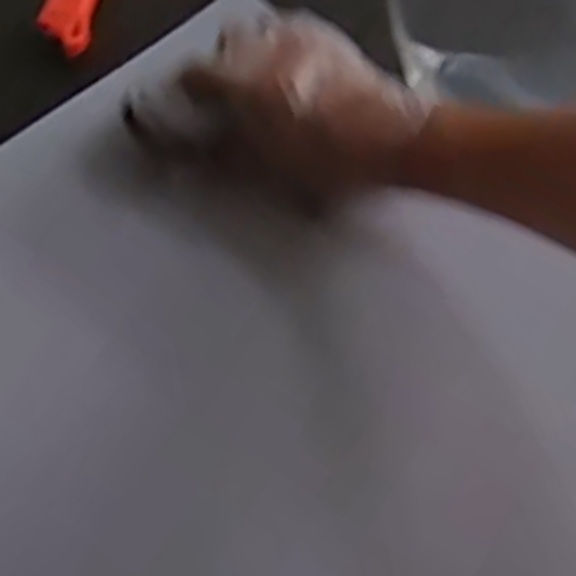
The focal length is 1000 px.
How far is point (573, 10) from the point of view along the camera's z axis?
69.6 cm

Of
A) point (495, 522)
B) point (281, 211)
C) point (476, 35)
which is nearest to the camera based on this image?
point (495, 522)

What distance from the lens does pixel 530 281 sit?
0.529 metres

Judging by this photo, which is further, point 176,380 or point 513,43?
point 513,43

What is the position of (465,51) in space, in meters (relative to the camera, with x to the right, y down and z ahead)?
(0.122, -0.162, 0.688)

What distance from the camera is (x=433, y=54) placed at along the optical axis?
2.259ft

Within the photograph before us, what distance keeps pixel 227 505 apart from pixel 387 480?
0.083 metres

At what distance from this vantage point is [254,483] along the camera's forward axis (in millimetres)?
520

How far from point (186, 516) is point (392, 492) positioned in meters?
0.106

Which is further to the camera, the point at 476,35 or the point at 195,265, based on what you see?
the point at 476,35

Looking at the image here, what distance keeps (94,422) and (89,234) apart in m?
0.105

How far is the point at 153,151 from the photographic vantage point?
55.7cm

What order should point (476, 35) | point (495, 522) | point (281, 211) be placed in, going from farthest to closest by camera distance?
point (476, 35) > point (281, 211) > point (495, 522)

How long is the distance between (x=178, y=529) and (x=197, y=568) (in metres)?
0.022

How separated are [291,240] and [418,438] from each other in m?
0.127

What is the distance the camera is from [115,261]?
54.8 cm

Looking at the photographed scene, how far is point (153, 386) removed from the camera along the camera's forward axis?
53.3 centimetres

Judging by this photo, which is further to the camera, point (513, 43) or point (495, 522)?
point (513, 43)

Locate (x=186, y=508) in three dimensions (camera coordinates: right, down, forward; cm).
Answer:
(-5.2, 11.2, 51.1)

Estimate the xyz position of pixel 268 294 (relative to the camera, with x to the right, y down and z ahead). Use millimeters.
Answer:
(-11, 3, 551)

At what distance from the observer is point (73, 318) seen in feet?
1.764

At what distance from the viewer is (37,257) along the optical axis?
54.4cm

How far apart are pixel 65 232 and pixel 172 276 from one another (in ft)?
0.209
